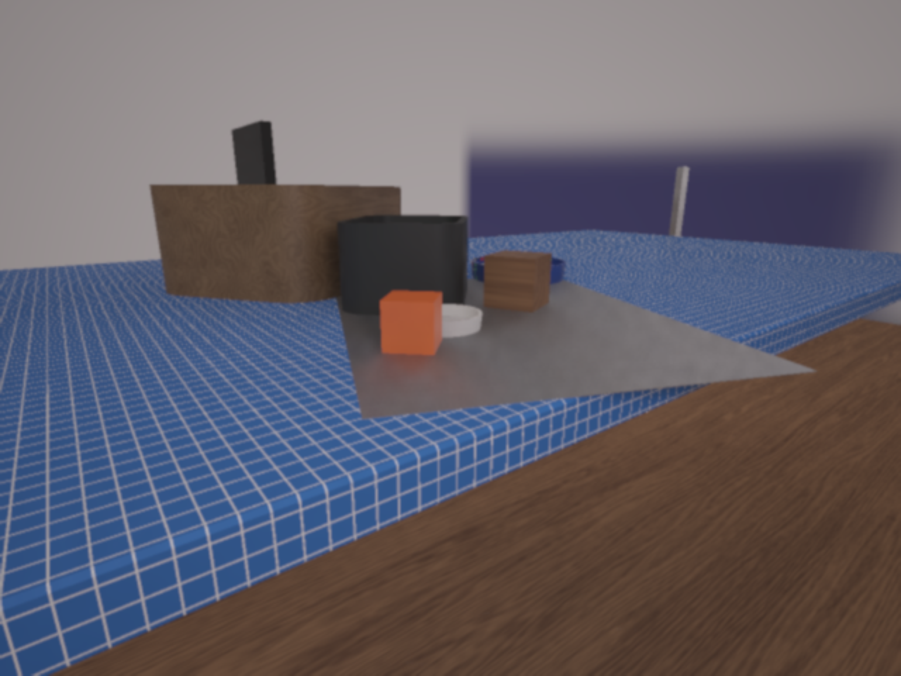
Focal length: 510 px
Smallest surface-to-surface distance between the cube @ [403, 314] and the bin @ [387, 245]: 6.9 cm
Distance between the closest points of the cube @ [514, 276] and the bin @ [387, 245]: 1.8 cm
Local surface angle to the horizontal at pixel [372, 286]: 90°
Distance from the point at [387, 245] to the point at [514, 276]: 11.5 cm
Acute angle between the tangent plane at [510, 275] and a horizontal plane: 90°
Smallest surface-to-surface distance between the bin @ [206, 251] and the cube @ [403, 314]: 15.4 cm
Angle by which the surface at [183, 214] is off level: 90°
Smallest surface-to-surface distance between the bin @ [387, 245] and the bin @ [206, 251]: 0.6 cm
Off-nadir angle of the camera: 74°
